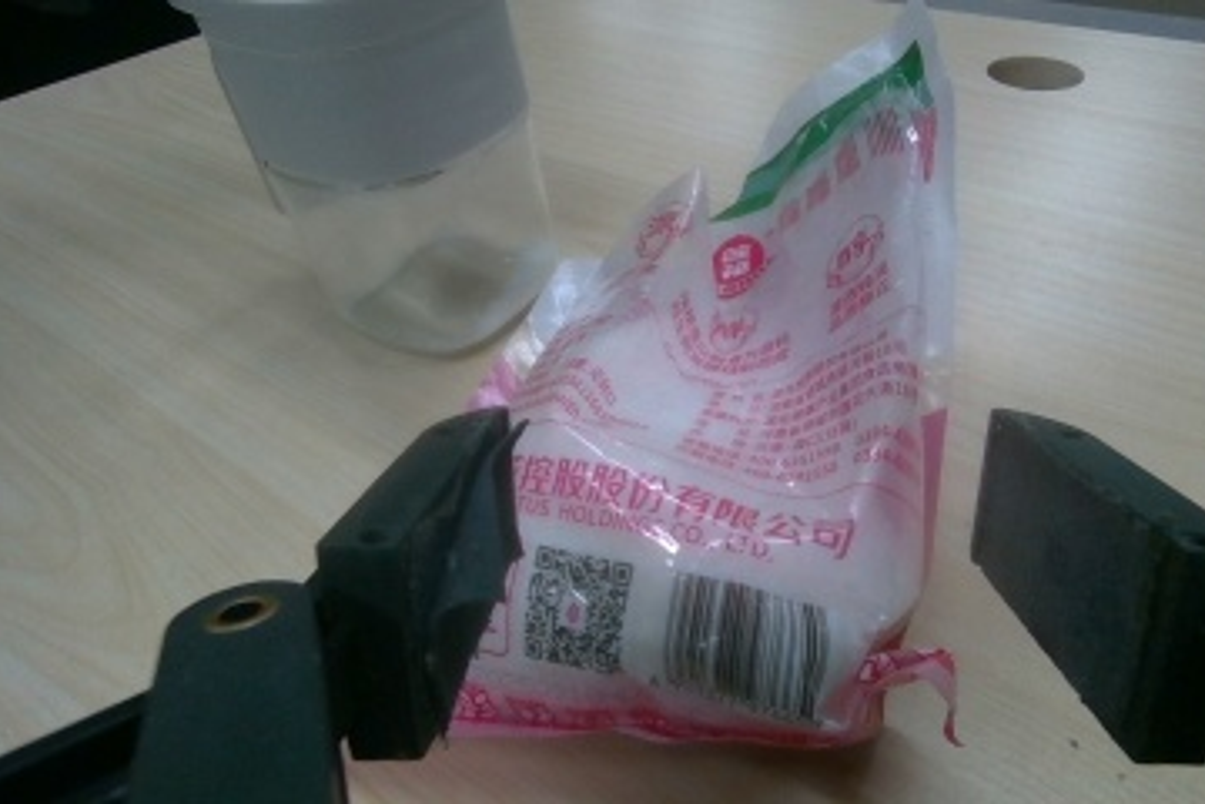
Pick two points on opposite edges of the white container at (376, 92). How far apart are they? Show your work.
True size ≈ 8.7 cm
Opposite edges: (275, 198), (520, 73)
Size in pixels = √((520 − 275)² + (198 − 73)²) = 275 px
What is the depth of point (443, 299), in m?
0.23
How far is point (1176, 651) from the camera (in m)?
0.07
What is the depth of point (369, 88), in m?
0.18
